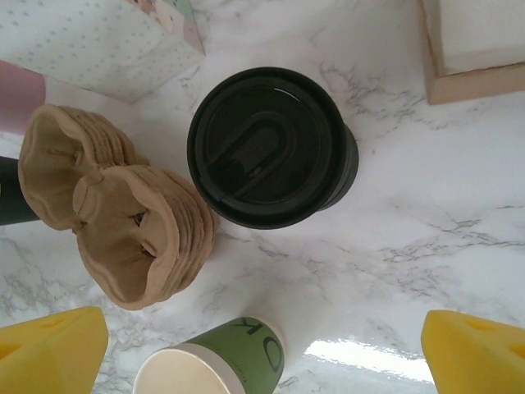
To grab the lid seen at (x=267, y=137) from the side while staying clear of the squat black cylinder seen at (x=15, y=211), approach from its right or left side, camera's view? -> Right
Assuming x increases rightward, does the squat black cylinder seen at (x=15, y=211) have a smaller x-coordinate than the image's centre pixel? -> Yes
